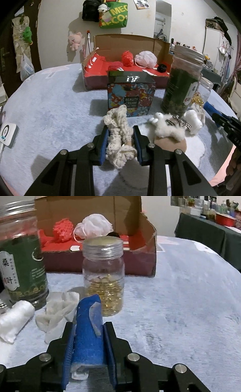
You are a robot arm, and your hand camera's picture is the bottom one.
estimated depth of the red puff seen at (63, 230) = 36.5 cm
straight-line distance the pink bath puff seen at (95, 226) to the red puff seen at (63, 230) = 8.7 cm
distant one of the tall green jar seen at (20, 269), the pink bath puff seen at (95, 226) = The pink bath puff
